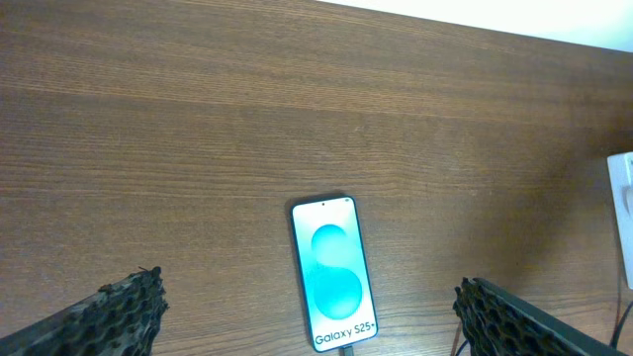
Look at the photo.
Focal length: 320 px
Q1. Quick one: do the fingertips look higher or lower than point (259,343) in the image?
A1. In the image, the fingertips appear higher than point (259,343).

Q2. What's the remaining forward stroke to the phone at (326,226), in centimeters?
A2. Looks like 22.5 centimeters.

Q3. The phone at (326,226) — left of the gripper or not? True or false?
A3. False

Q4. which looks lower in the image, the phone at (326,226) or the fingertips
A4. The fingertips are lower in the image.

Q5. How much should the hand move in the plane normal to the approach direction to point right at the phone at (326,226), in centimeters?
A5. It's 1.1 centimeters right and 13.3 centimeters down in the gripper's frame.

